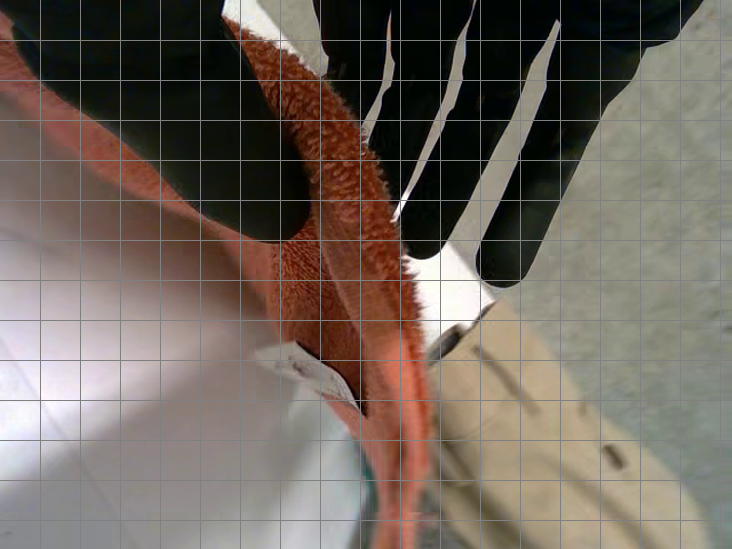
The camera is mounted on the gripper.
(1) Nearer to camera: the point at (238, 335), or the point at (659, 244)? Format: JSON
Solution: {"value": "point at (238, 335)"}
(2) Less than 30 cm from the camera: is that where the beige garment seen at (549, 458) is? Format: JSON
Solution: {"value": true}
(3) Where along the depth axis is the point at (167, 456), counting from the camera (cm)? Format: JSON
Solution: {"value_cm": 23.1}
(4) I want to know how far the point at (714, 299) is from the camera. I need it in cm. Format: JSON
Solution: {"value_cm": 52.3}
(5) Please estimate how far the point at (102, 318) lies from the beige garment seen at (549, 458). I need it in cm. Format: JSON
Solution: {"value_cm": 24.8}
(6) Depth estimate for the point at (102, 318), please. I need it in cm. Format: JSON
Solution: {"value_cm": 24.1}
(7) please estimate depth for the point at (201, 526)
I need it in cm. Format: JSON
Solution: {"value_cm": 22.7}
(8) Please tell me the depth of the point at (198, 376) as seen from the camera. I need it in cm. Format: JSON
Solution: {"value_cm": 26.0}
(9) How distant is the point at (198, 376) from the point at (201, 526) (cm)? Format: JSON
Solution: {"value_cm": 7.7}
